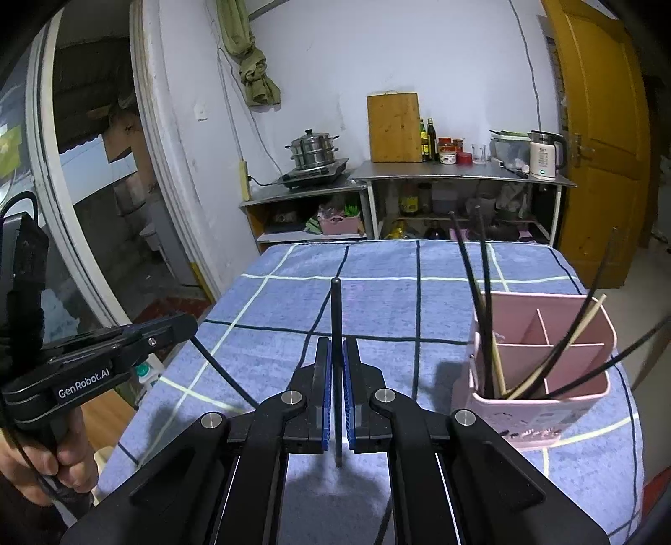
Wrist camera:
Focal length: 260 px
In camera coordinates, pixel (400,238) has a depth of 1.528 metres.
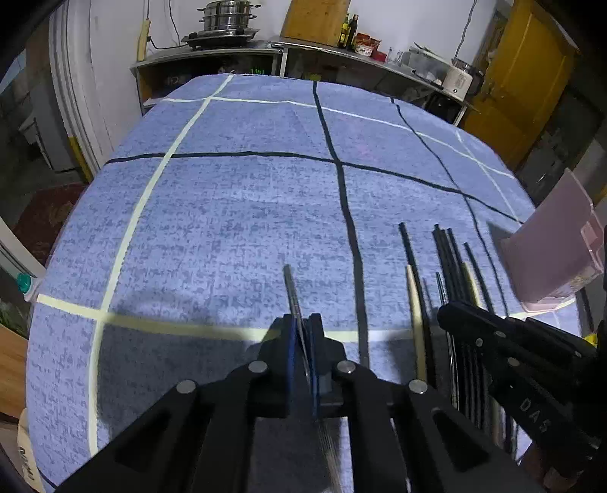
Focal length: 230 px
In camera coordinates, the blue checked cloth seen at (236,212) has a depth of 0.158 metres.
